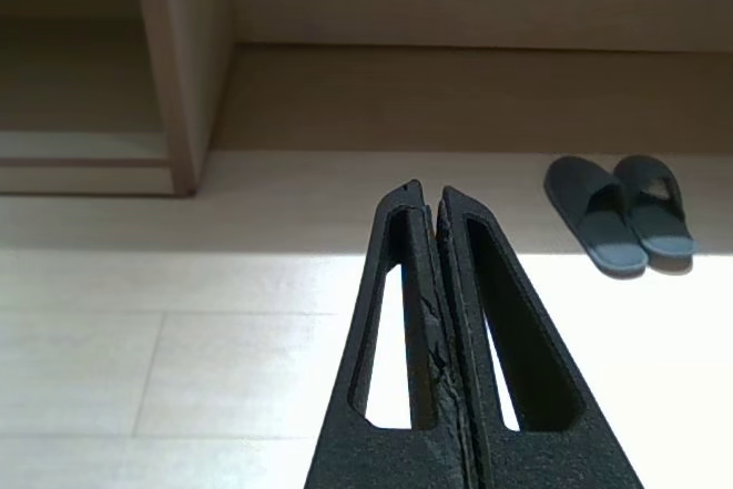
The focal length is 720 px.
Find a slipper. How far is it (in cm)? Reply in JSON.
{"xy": [588, 194], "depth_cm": 111.4}
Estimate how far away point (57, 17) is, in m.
1.459
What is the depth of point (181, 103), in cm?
105.7
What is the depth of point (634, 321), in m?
0.996
